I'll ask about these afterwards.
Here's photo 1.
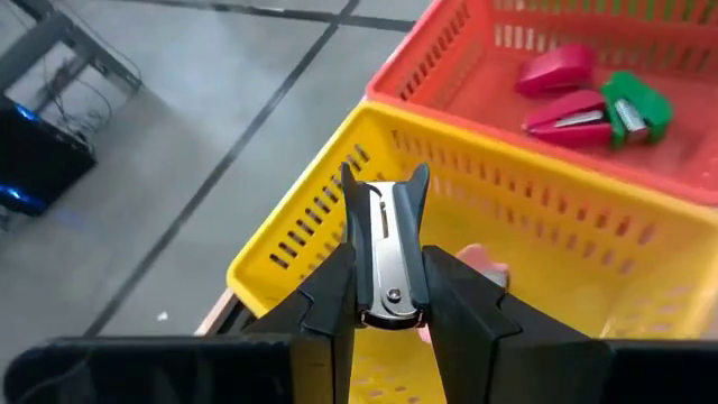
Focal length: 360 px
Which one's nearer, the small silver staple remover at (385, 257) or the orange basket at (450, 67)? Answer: the small silver staple remover
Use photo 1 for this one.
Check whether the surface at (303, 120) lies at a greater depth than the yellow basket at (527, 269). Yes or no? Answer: yes
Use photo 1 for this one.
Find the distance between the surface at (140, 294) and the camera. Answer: 1379 mm
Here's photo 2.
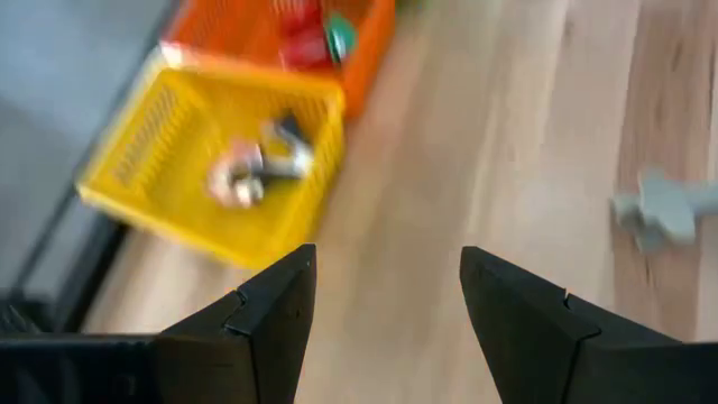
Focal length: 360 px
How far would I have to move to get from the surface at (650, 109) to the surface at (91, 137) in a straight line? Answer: 1829 mm
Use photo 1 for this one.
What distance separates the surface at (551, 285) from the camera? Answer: 165 mm
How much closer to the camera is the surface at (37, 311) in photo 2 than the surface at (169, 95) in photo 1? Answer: 1852 mm
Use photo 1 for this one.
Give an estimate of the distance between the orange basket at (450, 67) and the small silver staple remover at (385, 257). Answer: 161 mm
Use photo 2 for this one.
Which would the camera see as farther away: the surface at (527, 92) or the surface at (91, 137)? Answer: the surface at (91, 137)
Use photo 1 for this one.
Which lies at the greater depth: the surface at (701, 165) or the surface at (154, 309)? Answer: the surface at (154, 309)
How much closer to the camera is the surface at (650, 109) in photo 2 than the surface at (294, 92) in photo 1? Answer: 1457 mm
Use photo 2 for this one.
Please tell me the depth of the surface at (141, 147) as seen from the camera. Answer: 255 mm
